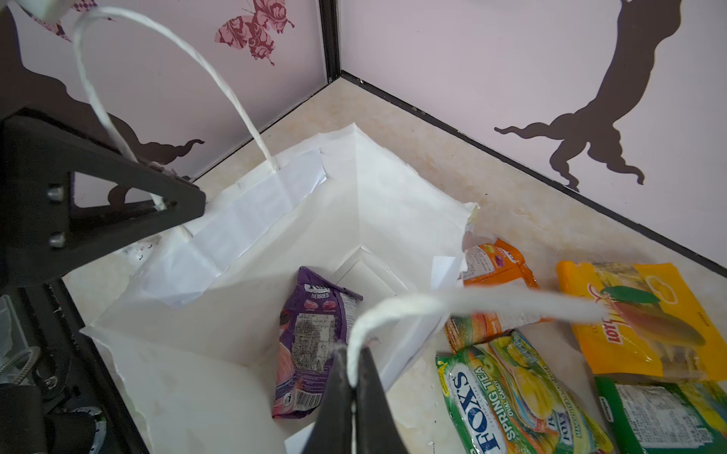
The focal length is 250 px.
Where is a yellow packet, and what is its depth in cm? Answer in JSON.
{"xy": [647, 333], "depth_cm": 30.2}
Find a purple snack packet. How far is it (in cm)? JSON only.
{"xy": [319, 309], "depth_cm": 31.0}
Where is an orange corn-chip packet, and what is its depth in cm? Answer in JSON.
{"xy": [496, 262], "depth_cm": 38.5}
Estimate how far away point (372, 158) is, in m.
0.22
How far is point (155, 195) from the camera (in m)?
0.15
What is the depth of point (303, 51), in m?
0.64
